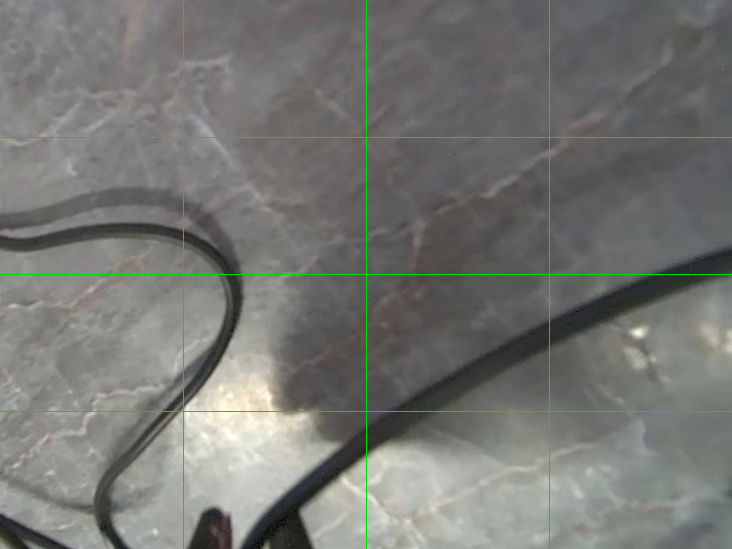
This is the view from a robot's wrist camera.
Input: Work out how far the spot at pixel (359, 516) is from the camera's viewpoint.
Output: I'd say 117 mm.
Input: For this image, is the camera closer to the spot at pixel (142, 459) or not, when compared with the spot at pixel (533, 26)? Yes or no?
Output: No
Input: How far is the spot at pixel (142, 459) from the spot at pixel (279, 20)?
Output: 90 mm
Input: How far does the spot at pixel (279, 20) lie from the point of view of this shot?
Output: Maybe 81 mm.
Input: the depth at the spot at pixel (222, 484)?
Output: About 120 mm from the camera.
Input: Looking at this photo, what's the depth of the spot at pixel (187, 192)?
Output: Somewhere near 94 mm.
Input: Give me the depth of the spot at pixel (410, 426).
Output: It's 107 mm away.
